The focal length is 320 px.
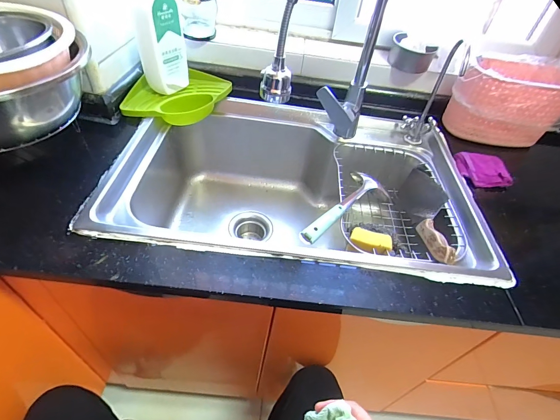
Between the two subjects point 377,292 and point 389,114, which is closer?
point 377,292

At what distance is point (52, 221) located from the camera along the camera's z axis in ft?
1.59

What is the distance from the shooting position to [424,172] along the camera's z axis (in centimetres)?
72.9

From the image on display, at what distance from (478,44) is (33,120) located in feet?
3.14

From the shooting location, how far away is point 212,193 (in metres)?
0.90

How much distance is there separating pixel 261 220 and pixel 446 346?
82.5 centimetres

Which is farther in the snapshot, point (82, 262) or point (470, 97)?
point (470, 97)

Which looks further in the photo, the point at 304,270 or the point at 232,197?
the point at 232,197

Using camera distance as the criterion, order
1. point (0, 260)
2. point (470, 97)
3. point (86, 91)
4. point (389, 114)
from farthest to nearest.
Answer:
1. point (389, 114)
2. point (470, 97)
3. point (86, 91)
4. point (0, 260)

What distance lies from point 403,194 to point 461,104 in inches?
9.98

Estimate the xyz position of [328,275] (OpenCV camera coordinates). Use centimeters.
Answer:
(7.2, 9.7, 47.2)

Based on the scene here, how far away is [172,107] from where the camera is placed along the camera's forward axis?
70.3cm

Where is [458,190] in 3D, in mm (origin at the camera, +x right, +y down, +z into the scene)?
(375, -42, 664)

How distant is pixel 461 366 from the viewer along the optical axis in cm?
130.6

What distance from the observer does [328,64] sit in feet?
2.58

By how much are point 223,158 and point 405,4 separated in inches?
27.04

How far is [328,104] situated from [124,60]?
462mm

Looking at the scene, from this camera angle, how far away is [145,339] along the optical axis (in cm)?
103.5

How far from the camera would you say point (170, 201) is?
2.517 feet

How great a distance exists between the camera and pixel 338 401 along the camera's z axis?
14.55 inches

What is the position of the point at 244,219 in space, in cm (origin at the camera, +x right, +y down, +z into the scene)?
(-9.0, 2.4, 79.5)

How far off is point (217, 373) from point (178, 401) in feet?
0.45

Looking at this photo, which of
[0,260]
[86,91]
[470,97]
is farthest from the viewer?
[470,97]
